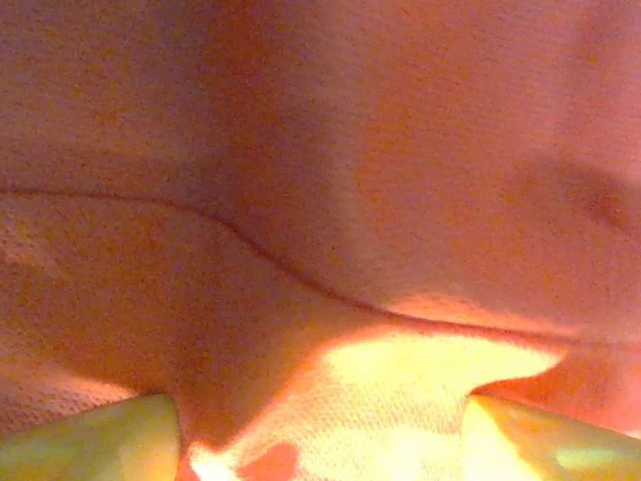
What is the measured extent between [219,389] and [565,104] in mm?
77

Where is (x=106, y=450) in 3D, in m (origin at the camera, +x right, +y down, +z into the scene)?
(-0.029, 0.029, 0.069)

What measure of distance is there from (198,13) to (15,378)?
63mm

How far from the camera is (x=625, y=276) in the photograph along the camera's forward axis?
103 millimetres

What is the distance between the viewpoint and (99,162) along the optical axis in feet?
0.241

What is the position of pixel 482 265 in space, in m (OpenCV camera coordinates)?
(0.029, 0.004, 0.093)

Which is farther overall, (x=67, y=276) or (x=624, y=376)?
(x=624, y=376)

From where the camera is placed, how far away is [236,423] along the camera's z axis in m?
0.090

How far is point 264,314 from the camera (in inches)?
3.43

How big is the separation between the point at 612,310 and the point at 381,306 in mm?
49

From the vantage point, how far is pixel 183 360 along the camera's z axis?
0.088 m

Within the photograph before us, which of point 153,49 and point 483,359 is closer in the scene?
point 153,49

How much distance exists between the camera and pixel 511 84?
84 mm

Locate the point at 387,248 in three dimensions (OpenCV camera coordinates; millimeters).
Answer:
(11, 1, 86)

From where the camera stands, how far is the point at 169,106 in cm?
7.3

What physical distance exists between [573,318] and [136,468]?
0.082 metres

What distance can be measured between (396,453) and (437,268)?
0.038m

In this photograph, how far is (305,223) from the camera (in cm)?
8.3

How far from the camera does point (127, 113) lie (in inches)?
2.80

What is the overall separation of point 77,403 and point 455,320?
67 millimetres
